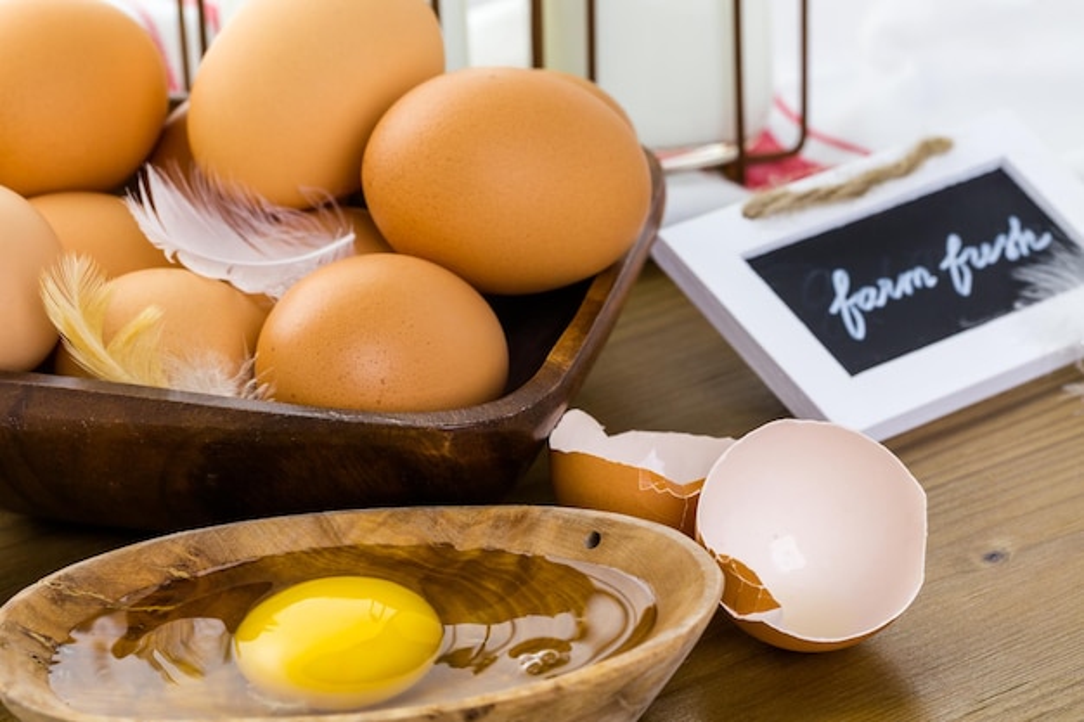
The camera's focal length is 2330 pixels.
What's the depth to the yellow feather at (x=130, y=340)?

42.1cm

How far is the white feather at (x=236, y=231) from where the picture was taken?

46.7cm

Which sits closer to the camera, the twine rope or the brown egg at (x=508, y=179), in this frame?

The brown egg

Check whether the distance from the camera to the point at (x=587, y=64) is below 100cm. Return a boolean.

True

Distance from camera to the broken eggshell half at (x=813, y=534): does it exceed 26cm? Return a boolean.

True

